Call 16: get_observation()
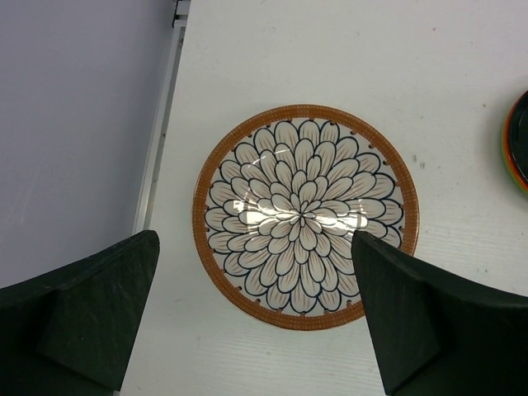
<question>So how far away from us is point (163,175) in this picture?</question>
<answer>Roughly 39.0 cm.</answer>
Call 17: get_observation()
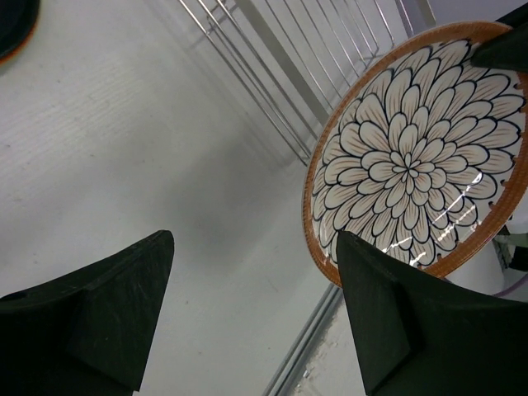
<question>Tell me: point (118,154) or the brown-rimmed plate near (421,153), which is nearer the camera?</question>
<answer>The brown-rimmed plate near (421,153), by the look of it.</answer>
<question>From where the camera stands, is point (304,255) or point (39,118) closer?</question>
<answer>Pretty sure it's point (39,118).</answer>
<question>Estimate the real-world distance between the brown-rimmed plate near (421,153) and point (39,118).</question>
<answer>approx 29.7 cm</answer>
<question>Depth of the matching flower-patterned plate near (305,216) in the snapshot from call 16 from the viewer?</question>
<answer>Approximately 31.3 cm.</answer>
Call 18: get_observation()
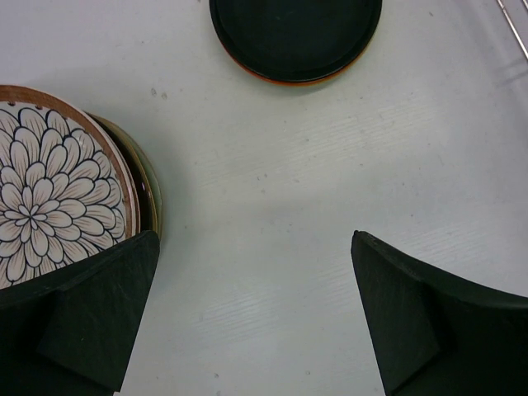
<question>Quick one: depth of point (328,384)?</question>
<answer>It's about 31.9 cm away.</answer>
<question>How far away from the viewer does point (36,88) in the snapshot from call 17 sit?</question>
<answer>Close to 25.2 cm.</answer>
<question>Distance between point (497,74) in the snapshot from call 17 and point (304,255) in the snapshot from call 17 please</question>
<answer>About 29.7 cm.</answer>
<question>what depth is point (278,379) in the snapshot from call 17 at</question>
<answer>Depth: 40.7 cm.</answer>
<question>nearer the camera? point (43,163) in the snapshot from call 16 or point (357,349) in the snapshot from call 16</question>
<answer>Point (43,163) in the snapshot from call 16, I think.</answer>
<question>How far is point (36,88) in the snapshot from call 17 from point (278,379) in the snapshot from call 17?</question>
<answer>Roughly 40.3 cm in a straight line.</answer>
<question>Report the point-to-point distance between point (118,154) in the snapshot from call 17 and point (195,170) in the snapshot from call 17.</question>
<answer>Somewhere around 7.7 cm.</answer>
